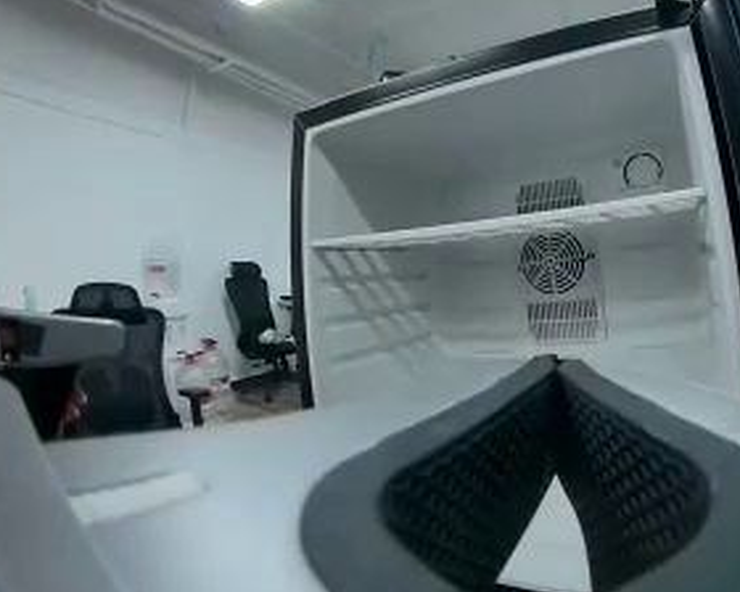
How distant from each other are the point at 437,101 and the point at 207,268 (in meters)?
3.65

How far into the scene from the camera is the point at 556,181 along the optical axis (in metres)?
0.42

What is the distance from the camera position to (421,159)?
17.60 inches

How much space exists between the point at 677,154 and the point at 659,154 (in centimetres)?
2.2

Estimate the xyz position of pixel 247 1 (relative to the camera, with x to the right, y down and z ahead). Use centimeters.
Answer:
(-97.1, -178.0, 231.8)

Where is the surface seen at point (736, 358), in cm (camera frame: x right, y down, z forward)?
(19.8, 5.3, 17.1)

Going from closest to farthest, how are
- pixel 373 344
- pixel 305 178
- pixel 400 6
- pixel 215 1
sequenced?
pixel 305 178 < pixel 373 344 < pixel 215 1 < pixel 400 6

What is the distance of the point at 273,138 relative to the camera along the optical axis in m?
4.15

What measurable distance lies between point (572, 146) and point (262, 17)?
11.801ft

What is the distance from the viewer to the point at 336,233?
44.2cm

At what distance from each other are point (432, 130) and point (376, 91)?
0.217 feet

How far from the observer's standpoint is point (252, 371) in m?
3.92

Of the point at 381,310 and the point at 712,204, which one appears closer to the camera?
the point at 712,204

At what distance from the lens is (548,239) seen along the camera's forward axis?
0.43 m

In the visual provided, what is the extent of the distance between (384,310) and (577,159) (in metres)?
0.29

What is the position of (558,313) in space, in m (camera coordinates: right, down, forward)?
(0.213, 0.029, 0.442)

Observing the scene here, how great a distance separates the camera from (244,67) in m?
3.19

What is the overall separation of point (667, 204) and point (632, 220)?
0.19m

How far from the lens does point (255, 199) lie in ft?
13.28

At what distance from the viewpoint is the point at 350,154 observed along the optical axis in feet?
1.43

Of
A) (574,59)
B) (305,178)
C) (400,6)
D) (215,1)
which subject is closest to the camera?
(574,59)

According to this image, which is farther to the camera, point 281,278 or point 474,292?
point 281,278

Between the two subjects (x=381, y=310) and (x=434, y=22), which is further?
(x=434, y=22)
